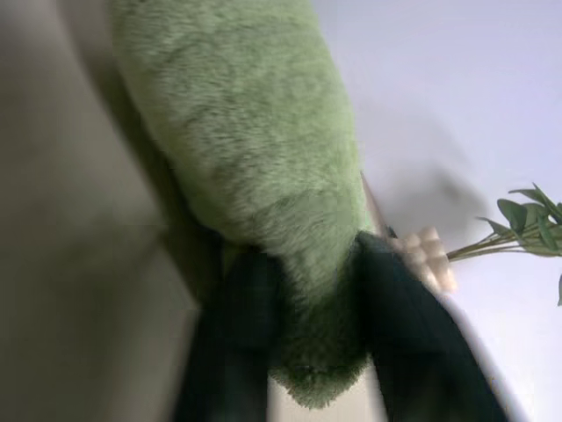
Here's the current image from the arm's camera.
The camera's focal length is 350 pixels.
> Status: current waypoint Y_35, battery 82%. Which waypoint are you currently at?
I am currently at waypoint Y_35.
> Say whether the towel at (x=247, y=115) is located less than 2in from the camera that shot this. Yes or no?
No
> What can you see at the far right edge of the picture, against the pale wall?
It is a plant with green leaves on thin stems.
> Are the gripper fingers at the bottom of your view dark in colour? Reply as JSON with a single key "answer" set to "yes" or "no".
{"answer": "yes"}
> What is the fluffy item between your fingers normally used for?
It looks like a towel, which is normally used for drying or wiping things.
